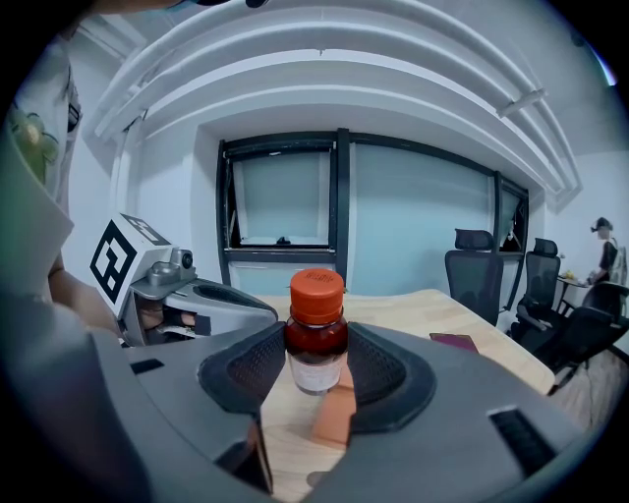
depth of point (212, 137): 79.3 cm
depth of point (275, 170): 107.0 cm
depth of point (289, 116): 71.7 cm
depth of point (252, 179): 109.2 cm
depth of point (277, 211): 117.3 cm
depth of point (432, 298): 67.3 cm
